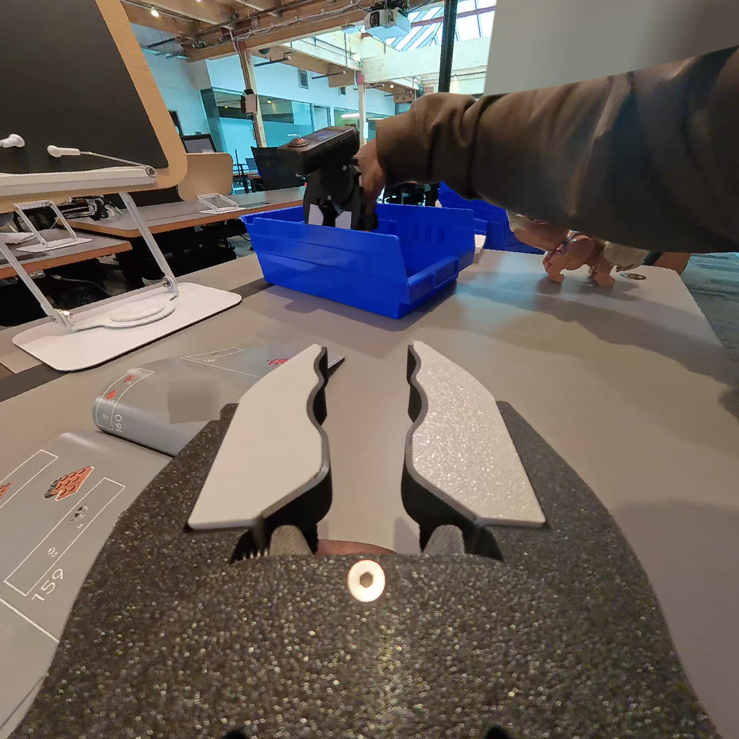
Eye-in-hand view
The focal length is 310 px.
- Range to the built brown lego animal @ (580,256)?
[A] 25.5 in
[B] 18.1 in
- B
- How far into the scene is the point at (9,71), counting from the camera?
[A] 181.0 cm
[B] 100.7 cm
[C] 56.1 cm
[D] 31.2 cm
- D
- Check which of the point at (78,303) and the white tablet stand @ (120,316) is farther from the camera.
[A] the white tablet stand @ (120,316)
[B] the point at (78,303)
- B
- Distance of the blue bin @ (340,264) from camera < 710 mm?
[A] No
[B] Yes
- B
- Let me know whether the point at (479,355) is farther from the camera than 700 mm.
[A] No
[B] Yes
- A
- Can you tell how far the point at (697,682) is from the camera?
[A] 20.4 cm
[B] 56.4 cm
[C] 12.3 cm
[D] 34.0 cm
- C
